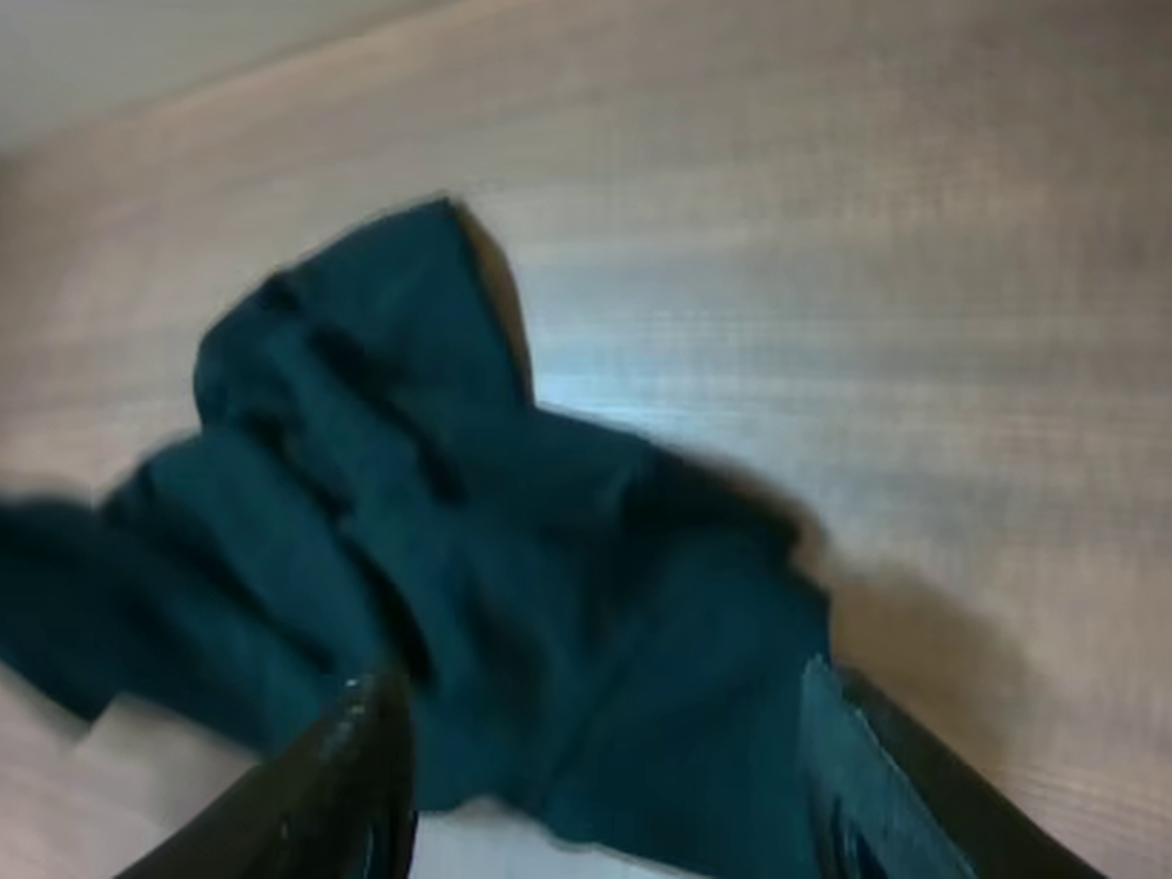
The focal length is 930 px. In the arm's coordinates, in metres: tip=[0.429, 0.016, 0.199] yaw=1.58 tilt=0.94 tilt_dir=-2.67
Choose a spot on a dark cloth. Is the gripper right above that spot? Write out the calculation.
Dark cloth: pixel (393, 521)
Going straight down, the gripper lands at: (1011, 722)
Offset right in the picture ≈ -0.239 m
Offset up in the picture ≈ 0.080 m
Picture right, in the arm's axes = (cos(yaw), sin(yaw)) = (cos(1.58), sin(1.58)) = (-0.009, 1.000)
Picture up, in the arm's axes = (-sin(yaw), cos(yaw)) = (-1.000, -0.009)
Move = offset right * picture right + offset up * picture up = -0.239 * (-0.009, 1.000) + 0.080 * (-1.000, -0.009) = (-0.078, -0.240) m
Target = tip + move = (0.429, 0.016) + (-0.078, -0.240) = (0.351, -0.224) m
Length of the move = sqrt((-0.078)^2 + (-0.240)^2) = 0.252 m
Lined up (within 0.02 m)? 0.252 >= 0.02, so no
